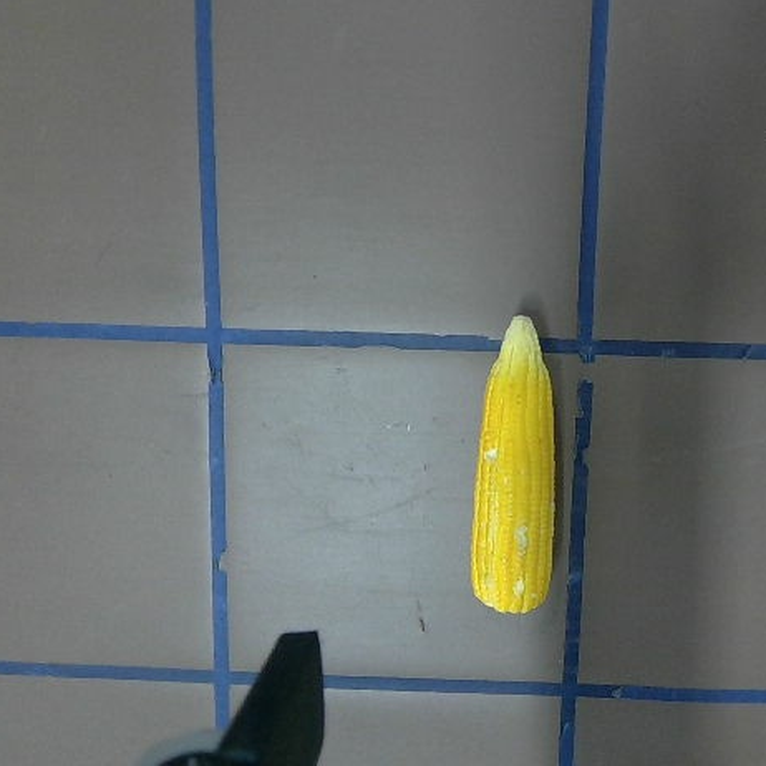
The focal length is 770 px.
Question: How far does the corn sit from the gripper fingertips?
Answer: 29.2 cm

